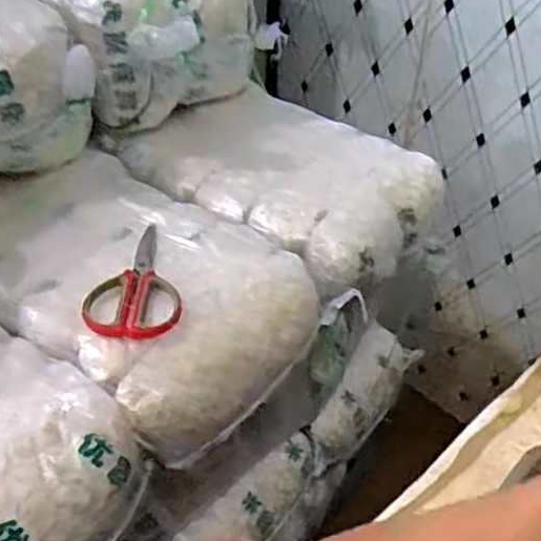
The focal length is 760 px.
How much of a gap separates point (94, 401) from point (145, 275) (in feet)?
0.525

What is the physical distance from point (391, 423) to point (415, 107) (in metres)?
0.653

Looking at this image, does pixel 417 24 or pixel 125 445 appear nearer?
pixel 125 445

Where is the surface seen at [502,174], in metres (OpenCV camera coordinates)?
(0.398, -0.159, 1.348)

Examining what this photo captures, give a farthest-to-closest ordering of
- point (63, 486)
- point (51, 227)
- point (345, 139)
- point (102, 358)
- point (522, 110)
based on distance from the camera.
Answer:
point (522, 110), point (345, 139), point (51, 227), point (102, 358), point (63, 486)

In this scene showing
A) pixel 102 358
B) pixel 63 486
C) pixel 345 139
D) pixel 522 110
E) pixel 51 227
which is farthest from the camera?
pixel 522 110

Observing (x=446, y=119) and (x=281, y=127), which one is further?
(x=446, y=119)

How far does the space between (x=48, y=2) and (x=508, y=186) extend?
808 millimetres

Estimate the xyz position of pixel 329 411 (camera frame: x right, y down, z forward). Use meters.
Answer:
(0.087, 0.211, 1.116)

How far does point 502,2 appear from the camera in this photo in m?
1.214

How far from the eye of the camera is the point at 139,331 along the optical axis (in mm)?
737

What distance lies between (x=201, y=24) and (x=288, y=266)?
38.0 centimetres

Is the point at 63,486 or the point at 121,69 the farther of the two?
the point at 121,69

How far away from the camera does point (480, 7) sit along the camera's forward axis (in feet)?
4.088

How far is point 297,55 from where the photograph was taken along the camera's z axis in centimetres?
157.1

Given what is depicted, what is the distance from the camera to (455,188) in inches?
56.33

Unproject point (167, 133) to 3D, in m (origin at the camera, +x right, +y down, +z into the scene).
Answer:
(-0.144, -0.185, 1.086)

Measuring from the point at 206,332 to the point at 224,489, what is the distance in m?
0.349

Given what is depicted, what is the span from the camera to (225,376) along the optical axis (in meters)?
0.763

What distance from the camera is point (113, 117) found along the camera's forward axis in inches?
38.89

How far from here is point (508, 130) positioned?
1301 millimetres

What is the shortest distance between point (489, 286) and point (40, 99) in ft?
2.988

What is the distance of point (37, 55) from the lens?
2.813 feet
